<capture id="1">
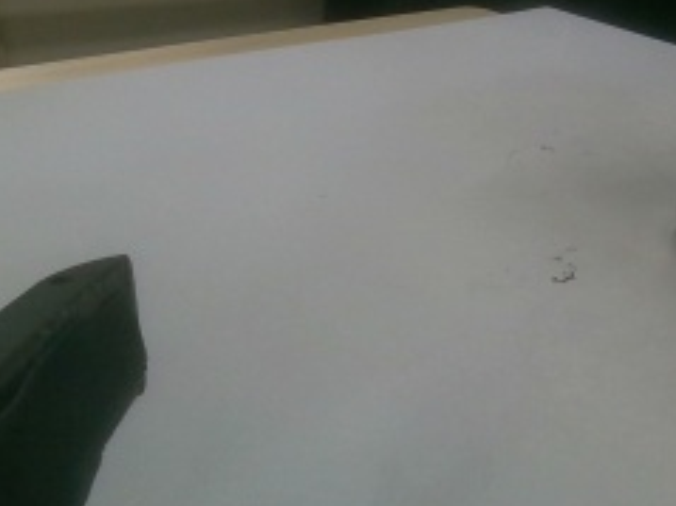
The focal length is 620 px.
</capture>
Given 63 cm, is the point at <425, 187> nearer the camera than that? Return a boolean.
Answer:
true
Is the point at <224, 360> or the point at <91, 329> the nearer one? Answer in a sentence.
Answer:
That would be the point at <91, 329>.
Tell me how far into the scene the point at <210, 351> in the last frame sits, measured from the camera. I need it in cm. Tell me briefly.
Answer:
20.8 cm.
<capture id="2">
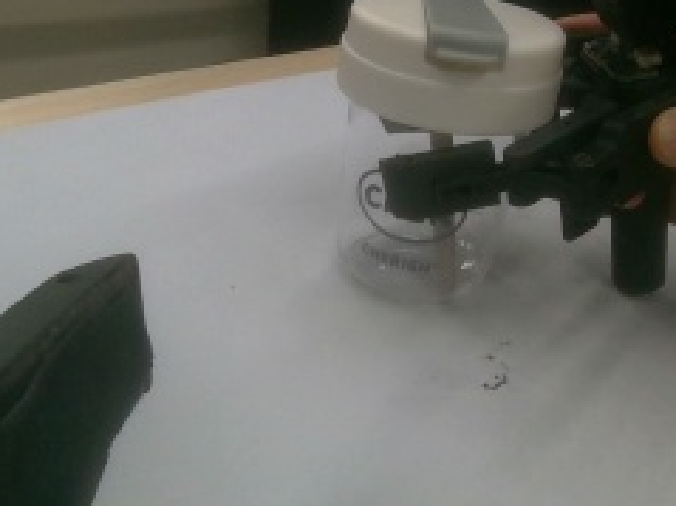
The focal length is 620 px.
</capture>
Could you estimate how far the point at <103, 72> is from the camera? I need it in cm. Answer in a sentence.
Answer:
I'd say 158.0 cm.
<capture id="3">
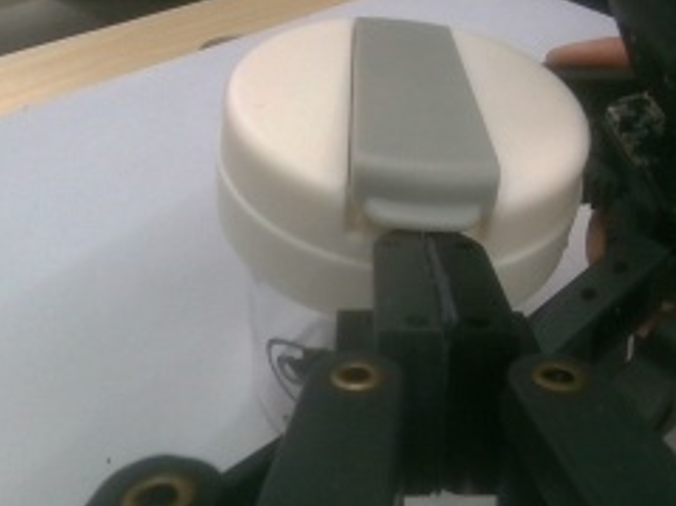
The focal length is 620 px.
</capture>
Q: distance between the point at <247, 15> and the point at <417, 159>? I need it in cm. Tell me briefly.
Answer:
About 42.8 cm apart.
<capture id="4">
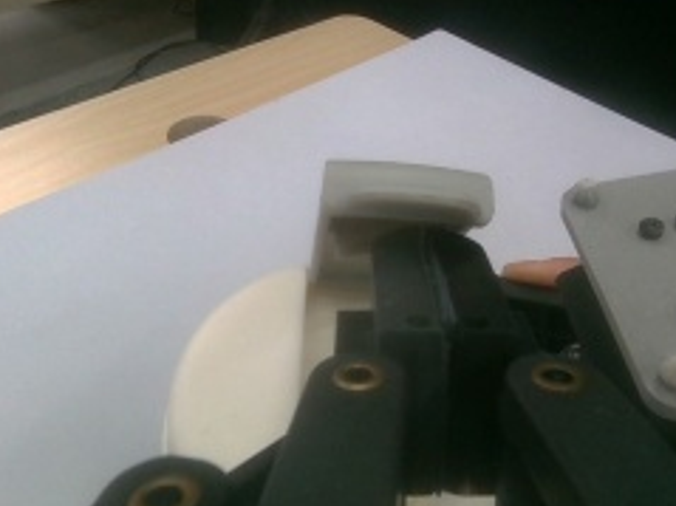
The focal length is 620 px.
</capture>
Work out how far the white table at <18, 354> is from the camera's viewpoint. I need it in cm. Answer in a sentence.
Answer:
I'd say 26.4 cm.
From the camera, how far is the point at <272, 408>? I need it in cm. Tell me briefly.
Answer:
Somewhere near 12.6 cm.
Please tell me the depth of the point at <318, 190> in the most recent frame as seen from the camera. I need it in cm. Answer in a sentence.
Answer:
It's roughly 36.5 cm from the lens.
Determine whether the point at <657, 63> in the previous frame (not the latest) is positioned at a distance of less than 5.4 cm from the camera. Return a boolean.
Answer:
false
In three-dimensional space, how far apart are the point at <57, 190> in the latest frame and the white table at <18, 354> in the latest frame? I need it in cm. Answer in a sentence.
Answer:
My estimate is 13.8 cm.
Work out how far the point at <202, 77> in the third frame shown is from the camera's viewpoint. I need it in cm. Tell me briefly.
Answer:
Around 35.9 cm.
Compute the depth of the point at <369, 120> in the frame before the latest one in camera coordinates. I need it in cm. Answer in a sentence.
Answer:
It's about 9.8 cm away.
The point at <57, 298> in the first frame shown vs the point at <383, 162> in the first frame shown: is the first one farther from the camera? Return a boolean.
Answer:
false
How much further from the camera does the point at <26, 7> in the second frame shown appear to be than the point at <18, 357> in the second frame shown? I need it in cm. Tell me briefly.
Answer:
Around 130.1 cm, I think.
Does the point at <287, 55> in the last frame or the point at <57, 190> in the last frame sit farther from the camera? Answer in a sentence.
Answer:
The point at <287, 55> in the last frame is further away.
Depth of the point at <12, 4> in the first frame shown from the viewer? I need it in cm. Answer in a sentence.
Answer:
It's 132.6 cm away.
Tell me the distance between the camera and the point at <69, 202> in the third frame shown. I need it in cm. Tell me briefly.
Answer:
Depth: 27.3 cm.
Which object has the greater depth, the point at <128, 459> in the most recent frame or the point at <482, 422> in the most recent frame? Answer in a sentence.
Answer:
It would be the point at <128, 459> in the most recent frame.
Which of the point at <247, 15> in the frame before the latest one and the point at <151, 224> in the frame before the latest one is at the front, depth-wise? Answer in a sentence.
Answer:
The point at <151, 224> in the frame before the latest one is in front.
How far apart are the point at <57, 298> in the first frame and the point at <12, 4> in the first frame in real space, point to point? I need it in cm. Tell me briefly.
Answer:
roughly 151.6 cm
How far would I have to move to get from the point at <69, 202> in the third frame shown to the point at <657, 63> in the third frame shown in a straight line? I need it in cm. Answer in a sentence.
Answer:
They're about 23.9 cm apart.
